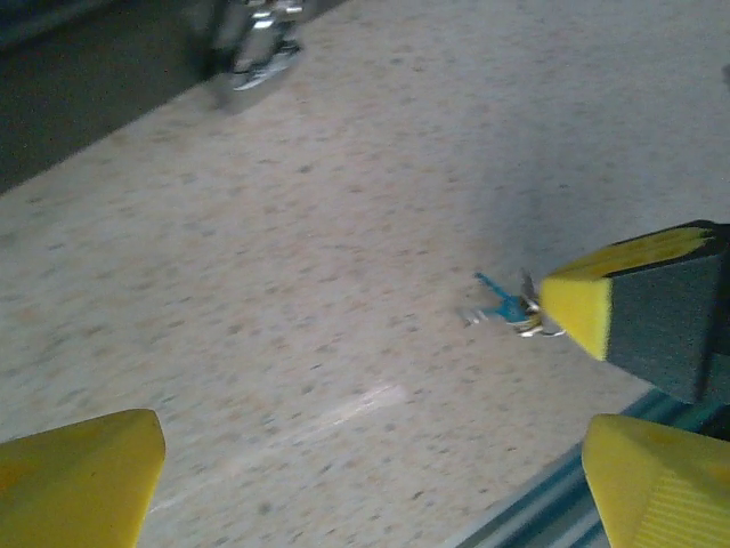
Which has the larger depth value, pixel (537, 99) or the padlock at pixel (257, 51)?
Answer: Pixel (537, 99).
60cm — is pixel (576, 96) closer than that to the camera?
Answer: Yes.
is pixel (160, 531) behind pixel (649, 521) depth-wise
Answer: Yes.
